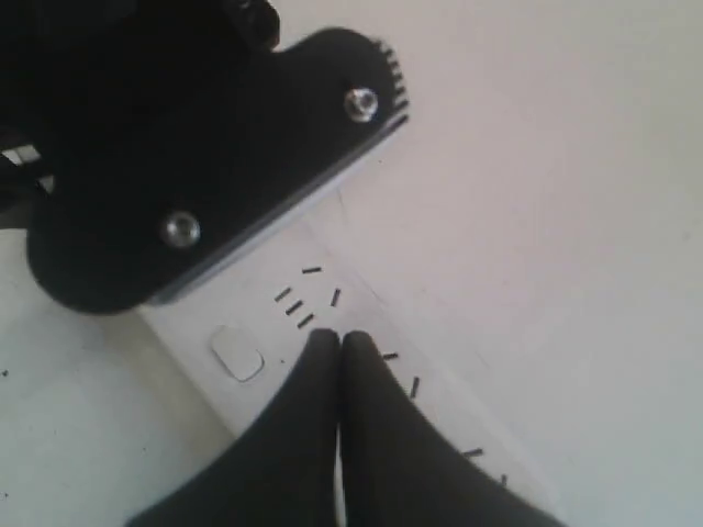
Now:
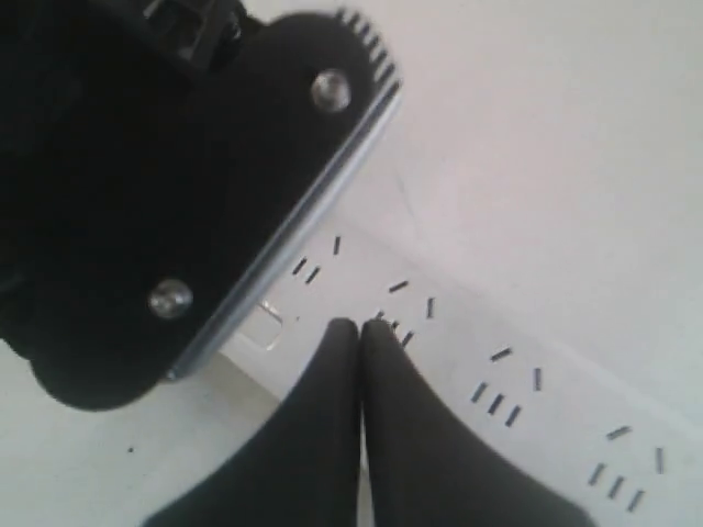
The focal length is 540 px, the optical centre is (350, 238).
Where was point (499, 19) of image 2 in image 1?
[469, 32]
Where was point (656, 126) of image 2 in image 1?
[588, 159]
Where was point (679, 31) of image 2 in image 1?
[622, 79]
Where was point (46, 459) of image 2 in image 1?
out of view
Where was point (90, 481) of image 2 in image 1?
out of view
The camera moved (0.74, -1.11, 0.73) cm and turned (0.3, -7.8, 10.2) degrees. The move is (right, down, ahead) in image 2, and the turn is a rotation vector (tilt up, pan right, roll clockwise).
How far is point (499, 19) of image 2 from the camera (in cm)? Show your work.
Match in image 1: (469, 32)
Lens distortion: small
Corrected for the turn = (469, 32) rotated by (-0.3, 7.8, -10.2) degrees = (508, 3)
Disparity in y = 3 - 19 = -16 px
Pixels from centre = 3 - 238 = -235 px
Depth = (focal length × move down - pixels from centre × move ahead) / disparity = (540 × (-1.11) - (-235) × 0.73) / (-16) = (-599.4 - (-171.55)) / (-16) = -427.85 / (-16) = 26.7 cm
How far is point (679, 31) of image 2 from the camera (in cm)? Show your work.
Match in image 1: (622, 79)
Lens distortion: small
Corrected for the turn = (622, 79) rotated by (-0.3, 7.8, -10.2) degrees = (684, 14)
Disparity in y = 14 - 31 = -17 px
Pixels from centre = 14 - 238 = -224 px
Depth = (focal length × move down - pixels from centre × move ahead) / disparity = (540 × (-1.11) - (-224) × 0.73) / (-17) = (-599.4 - (-163.52)) / (-17) = -435.88 / (-17) = 25.6 cm
